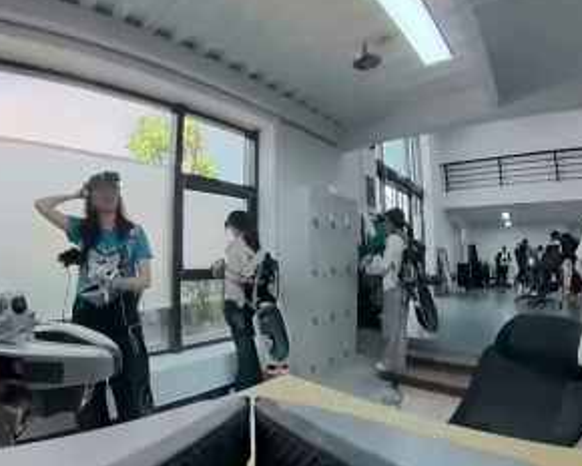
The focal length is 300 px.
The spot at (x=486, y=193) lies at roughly 4.50 metres from the camera.
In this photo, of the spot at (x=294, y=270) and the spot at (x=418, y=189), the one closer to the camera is the spot at (x=294, y=270).
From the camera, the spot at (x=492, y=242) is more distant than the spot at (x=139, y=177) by 2.75 metres.
